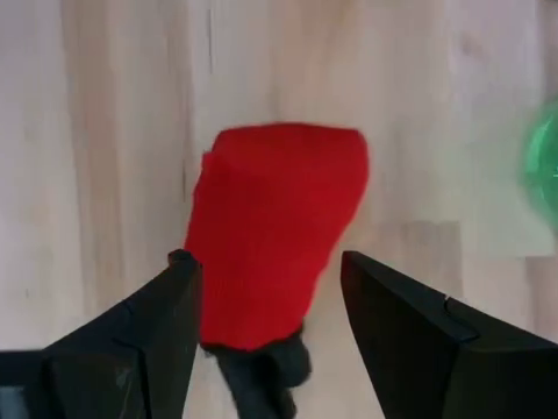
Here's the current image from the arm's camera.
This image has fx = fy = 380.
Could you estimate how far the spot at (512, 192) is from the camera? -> 7.7 inches
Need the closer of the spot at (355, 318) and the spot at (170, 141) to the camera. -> the spot at (355, 318)
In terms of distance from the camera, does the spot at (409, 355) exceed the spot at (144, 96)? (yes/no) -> no
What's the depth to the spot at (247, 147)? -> 5.7 inches
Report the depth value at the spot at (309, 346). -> 7.9 inches
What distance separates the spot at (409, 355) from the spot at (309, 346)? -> 5.2 inches
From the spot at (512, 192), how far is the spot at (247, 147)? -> 5.4 inches
